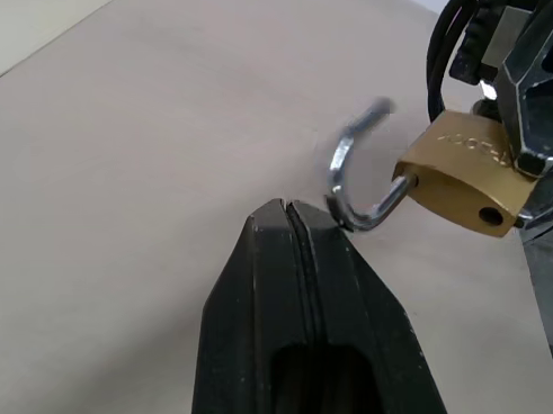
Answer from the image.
Query: How far away from the viewer does the brass padlock at <461, 183> sit, in inches? No need to be exact.
Result: 3 in
Query: Estimate the camera's range to pixel <160, 227>. I need it in inches. No need to be exact.
Result: 9 in
Query: Along the viewing direction, how far away is pixel <95, 339>, in inches? No need to be exact.
Result: 7 in
Query: Depth estimate for pixel <240, 102>, please. I need it in inches. No need to be exact.
Result: 13 in
Query: From the camera, how far is pixel <70, 376>, in inches? No need to be exact.
Result: 7 in
Query: Estimate how far from the lens pixel <551, 189> is. I need it in inches. No need to be exact.
Result: 4 in
Query: Tell me whether pixel <345, 294> is closer to the camera than pixel <547, 15>. Answer yes or no.
Result: Yes
Query: Estimate the real-world distance between pixel <240, 102> and the brass padlock at <461, 183>. I need it in inches. No need to be exact.
Result: 10 in
